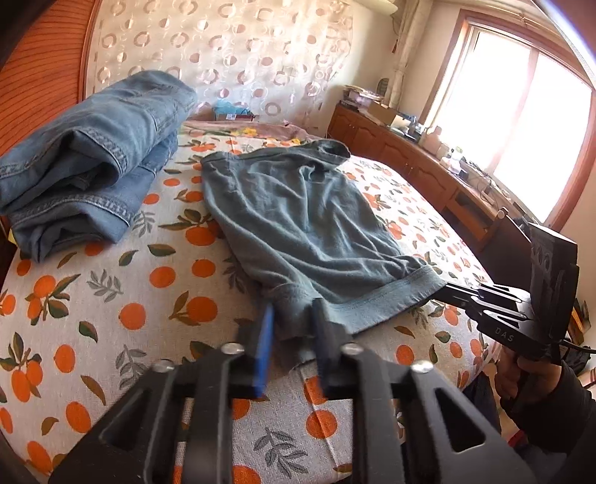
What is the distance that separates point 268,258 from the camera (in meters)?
0.17

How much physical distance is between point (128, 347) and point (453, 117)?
2308mm

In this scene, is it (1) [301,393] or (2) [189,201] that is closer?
(1) [301,393]

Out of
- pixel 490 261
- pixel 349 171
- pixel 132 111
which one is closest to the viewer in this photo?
pixel 132 111

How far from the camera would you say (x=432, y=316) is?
20.1cm

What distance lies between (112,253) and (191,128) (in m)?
1.16

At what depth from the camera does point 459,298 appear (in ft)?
0.62

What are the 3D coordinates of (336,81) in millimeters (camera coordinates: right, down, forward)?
(418, -1598, 1729)

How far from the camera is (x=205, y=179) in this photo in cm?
24.5

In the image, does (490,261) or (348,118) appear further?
(348,118)

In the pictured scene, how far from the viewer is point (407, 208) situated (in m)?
0.38

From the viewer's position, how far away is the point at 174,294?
14.5 centimetres

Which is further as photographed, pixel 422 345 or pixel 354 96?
pixel 354 96

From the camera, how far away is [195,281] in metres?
0.16

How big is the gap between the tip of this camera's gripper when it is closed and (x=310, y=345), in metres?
0.03

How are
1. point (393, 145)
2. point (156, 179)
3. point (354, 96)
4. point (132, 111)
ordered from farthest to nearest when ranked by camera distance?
point (354, 96) → point (393, 145) → point (156, 179) → point (132, 111)

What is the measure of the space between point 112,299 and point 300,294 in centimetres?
13.2

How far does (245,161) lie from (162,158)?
0.10 meters

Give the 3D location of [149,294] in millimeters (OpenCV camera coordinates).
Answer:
(-101, 31, 137)

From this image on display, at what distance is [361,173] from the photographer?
1.387 feet

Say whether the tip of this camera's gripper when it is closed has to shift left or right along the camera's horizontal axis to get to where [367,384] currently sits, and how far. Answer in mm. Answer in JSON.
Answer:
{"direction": "right", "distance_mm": 23}

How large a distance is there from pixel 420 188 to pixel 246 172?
1.46 metres

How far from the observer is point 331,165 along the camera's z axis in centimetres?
30.8

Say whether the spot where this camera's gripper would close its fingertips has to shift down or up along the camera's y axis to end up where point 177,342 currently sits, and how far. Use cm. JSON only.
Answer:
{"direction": "down", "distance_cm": 2.3}

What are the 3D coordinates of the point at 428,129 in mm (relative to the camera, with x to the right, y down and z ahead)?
(1121, -988, 1461)

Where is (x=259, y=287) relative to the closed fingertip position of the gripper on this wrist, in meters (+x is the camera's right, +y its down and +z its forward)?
(-0.025, -0.006, 0.042)

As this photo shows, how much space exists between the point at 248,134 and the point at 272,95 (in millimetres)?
939
